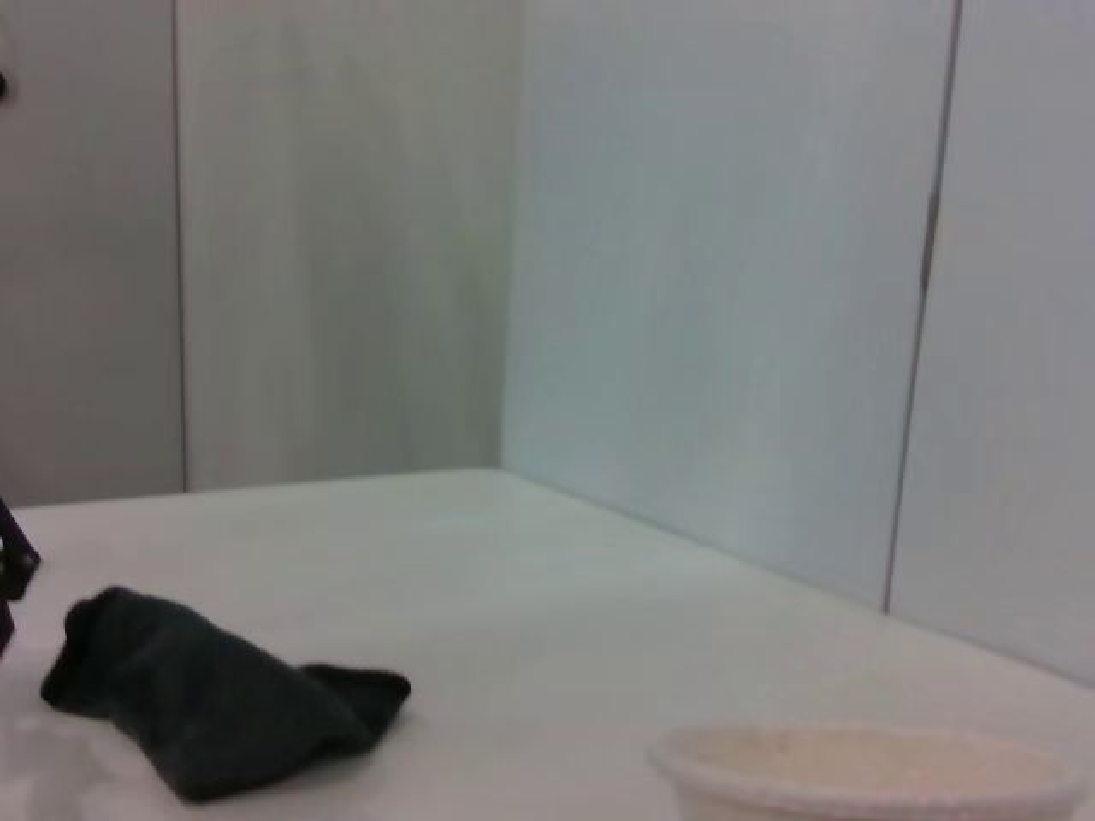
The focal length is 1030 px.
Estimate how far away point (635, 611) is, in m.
0.542
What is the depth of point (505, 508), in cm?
72.6
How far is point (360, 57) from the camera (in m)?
1.050
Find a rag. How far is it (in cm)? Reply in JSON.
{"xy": [206, 698], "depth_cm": 34.3}
